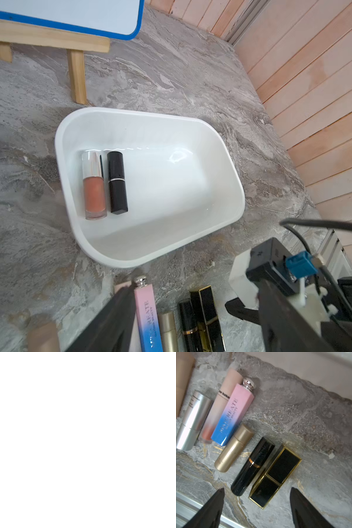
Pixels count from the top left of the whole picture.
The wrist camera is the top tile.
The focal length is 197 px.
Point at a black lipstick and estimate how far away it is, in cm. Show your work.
Position in the image: (116, 183)
Edge pixels: (113, 151), (119, 213)
Size in pixels = sqrt((119 - 113)^2 + (213 - 151)^2) = 62 px
Real size ≈ 7.7 cm
Depth = focal length * real size / size in pixels = 197 * 7.7 / 62 = 24.5 cm
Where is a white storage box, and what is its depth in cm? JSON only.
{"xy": [237, 189], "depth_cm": 31.5}
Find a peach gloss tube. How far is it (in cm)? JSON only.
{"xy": [94, 189], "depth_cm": 22.3}
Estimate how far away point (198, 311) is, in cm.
24.9
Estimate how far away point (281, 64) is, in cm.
64.8
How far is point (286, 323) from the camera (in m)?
0.067
